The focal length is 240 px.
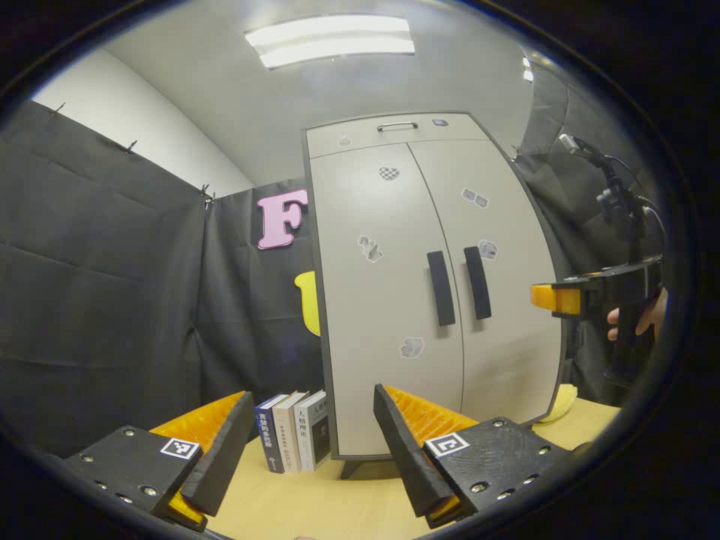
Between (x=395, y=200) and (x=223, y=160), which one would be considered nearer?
(x=395, y=200)

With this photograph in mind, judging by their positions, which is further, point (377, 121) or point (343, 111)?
point (343, 111)

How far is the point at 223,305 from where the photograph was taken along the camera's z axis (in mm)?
1014

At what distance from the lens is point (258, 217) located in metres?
1.16

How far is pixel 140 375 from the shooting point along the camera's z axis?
0.53 m

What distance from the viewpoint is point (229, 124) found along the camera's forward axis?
1661 mm

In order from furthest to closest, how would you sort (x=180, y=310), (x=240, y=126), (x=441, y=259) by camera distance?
(x=240, y=126) > (x=180, y=310) > (x=441, y=259)

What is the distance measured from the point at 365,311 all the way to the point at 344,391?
0.657 ft

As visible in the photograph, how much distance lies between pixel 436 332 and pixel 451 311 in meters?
0.06

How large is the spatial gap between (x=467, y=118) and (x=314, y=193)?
582mm

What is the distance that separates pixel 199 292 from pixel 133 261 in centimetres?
43.7

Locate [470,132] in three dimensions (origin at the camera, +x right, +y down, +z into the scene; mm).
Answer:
(361, -455, 555)

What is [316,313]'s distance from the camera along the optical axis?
100.6cm

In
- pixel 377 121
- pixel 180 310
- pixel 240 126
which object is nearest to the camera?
pixel 377 121

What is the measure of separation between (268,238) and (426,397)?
1.06m

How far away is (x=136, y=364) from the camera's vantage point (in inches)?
20.91

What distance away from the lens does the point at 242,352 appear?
37.77 inches

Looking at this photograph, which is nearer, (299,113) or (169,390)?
(169,390)

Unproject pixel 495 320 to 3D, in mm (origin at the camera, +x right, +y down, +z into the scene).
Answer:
(293, 115, 443)

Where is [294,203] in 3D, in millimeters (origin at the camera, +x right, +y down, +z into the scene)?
(-332, -399, 1182)

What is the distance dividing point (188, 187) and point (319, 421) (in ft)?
4.73

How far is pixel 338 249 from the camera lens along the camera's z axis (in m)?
0.52

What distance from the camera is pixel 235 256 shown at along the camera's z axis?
3.604 feet
